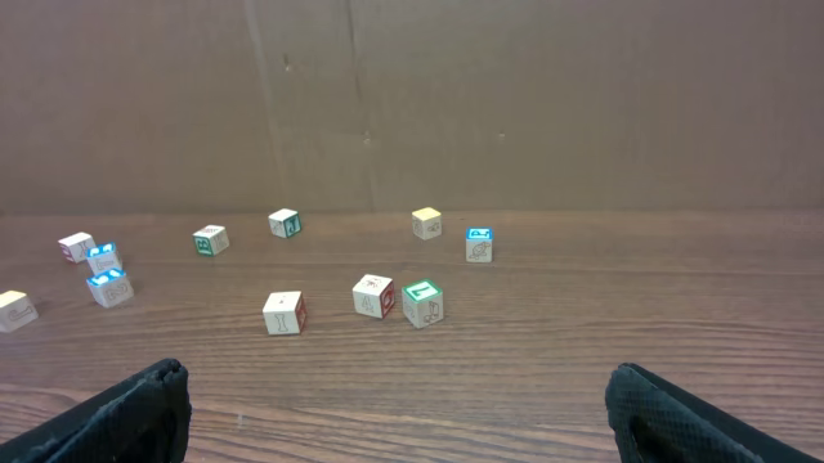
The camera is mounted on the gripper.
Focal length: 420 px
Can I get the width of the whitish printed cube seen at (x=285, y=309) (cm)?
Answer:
Something like 3.9 cm.
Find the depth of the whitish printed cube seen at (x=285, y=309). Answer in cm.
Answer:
I'd say 38.8 cm.
